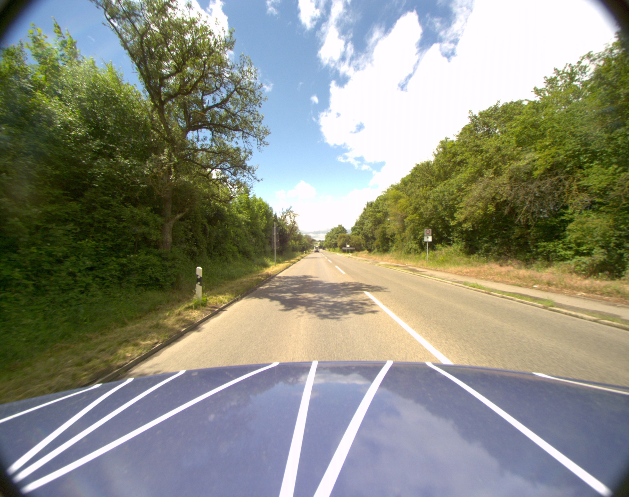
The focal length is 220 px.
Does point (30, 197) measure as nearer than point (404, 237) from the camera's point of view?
Yes

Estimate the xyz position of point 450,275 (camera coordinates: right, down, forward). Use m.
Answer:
(8.15, 1.46, 13.33)

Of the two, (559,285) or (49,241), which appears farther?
(559,285)

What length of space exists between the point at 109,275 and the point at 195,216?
20.2ft

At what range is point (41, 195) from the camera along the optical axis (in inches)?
216

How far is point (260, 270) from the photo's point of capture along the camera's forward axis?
17.5 meters

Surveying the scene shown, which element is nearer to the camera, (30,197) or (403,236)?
(30,197)

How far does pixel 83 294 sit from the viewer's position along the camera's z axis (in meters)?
5.72

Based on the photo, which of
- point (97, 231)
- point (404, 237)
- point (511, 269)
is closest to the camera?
point (97, 231)

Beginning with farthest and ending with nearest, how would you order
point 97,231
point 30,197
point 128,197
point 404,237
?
point 404,237, point 128,197, point 97,231, point 30,197

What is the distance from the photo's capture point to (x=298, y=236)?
73.1 metres

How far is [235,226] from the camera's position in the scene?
19.0 meters

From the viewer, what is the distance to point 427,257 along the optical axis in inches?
750

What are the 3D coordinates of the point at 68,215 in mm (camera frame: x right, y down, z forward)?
(-6657, -955, 5944)

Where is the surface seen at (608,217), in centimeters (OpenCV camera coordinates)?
(998, -114, 753)

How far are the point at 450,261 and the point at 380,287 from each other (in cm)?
1024

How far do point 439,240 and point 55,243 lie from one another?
22.9 m

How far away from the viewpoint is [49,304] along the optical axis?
186 inches

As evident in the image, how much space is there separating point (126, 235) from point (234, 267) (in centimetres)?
905

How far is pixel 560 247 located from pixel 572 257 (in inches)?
25.3

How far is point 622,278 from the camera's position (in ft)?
23.1

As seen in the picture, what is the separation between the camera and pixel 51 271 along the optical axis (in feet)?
17.3

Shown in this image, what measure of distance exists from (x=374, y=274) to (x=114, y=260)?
12.1 m
